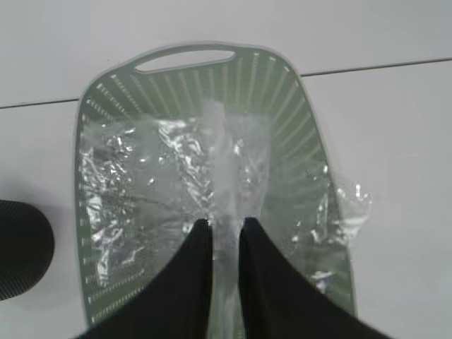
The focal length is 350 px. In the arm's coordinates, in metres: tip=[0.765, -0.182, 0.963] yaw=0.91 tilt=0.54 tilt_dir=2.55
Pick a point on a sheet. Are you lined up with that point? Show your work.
Sheet: at (162, 176)
Where the gripper would land: (228, 209)
Gap right in the image ≈ -0.052 m
Gap up in the image ≈ 0.027 m
Image right, in the arm's axes = (cos(yaw), sin(yaw)) = (cos(0.91), sin(0.91)) = (0.614, 0.790)
Image up, in the arm's axes = (-sin(yaw), cos(yaw)) = (-0.790, 0.614)
Move = gap right × image right + gap up × image up = -0.052 × (0.614, 0.790) + 0.027 × (-0.790, 0.614) = (-0.053, -0.025) m
New position = tip + move = (0.765, -0.182) + (-0.053, -0.025) = (0.712, -0.207) m
Distance to move = √((-0.053)² + (-0.025)²) = 0.059 m
Lined up (within 0.02 m)? 0.059 ≥ 0.02, so no
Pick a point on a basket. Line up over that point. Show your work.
Basket: at (106, 99)
Where the gripper would land: (228, 209)
Gap right in the image ≈ -0.085 m
Gap up in the image ≈ 0.080 m
Image right, in the arm's axes = (cos(yaw), sin(yaw)) = (cos(0.91), sin(0.91)) = (0.614, 0.790)
Image up, in the arm's axes = (-sin(yaw), cos(yaw)) = (-0.790, 0.614)
Move = gap right × image right + gap up × image up = -0.085 × (0.614, 0.790) + 0.080 × (-0.790, 0.614) = (-0.115, -0.018) m
New position = tip + move = (0.765, -0.182) + (-0.115, -0.018) = (0.650, -0.200) m
Distance to move = √((-0.115)² + (-0.018)²) = 0.116 m
Already lined up (within 0.02 m)? 0.116 ≥ 0.02, so no
